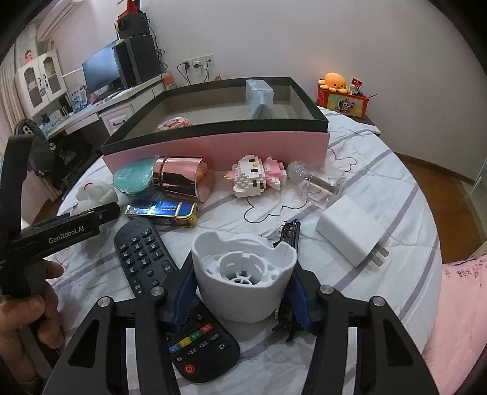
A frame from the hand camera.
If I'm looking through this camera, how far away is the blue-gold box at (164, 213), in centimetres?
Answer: 16.6 cm
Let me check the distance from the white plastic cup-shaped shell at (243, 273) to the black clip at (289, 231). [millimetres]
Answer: 59 mm
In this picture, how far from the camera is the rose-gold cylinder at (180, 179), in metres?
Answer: 0.167 m
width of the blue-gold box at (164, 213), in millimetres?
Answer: 24 mm
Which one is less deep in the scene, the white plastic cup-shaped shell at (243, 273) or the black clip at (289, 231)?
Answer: the white plastic cup-shaped shell
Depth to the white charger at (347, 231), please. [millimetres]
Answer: 124 mm
